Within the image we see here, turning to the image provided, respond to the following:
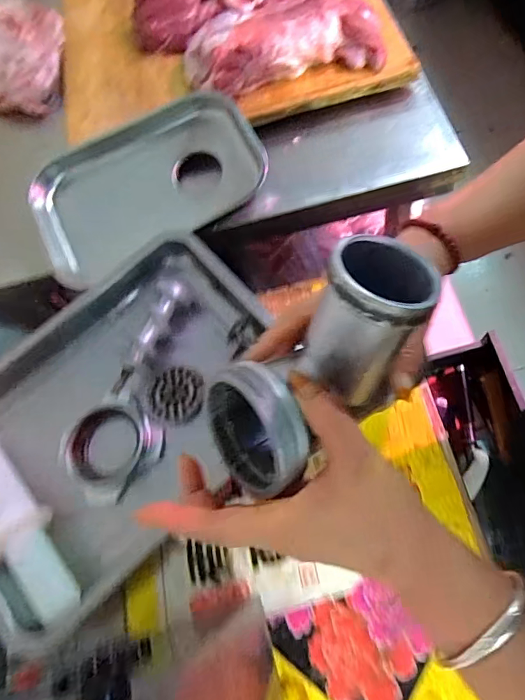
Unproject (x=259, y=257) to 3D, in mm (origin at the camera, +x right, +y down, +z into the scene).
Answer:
(0, -194, 908)

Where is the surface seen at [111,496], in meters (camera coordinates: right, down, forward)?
(-0.160, 0.154, 0.558)

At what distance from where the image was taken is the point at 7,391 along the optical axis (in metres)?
0.608

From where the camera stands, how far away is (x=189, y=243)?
593mm

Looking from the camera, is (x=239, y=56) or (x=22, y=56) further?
(x=22, y=56)

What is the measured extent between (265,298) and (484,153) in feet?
4.542

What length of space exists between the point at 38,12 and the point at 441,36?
3.897ft

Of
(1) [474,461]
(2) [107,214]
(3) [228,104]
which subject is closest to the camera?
(3) [228,104]

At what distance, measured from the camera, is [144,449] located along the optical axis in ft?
1.888

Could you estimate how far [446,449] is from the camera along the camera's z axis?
0.503 meters

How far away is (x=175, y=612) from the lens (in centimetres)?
50.6

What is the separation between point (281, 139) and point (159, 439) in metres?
0.447

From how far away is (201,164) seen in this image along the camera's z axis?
0.652 m

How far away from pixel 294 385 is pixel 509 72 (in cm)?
166.8

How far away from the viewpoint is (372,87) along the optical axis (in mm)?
621

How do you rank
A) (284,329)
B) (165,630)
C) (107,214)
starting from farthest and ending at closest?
(107,214)
(165,630)
(284,329)

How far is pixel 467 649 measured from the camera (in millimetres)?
244

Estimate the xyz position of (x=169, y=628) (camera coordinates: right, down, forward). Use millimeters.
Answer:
(-83, 261, 500)

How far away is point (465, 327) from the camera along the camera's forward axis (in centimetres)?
80.3

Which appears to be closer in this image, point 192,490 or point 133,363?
point 192,490

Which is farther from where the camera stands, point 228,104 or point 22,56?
point 22,56

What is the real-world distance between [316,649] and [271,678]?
0.048 meters

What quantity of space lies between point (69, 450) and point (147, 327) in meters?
0.156
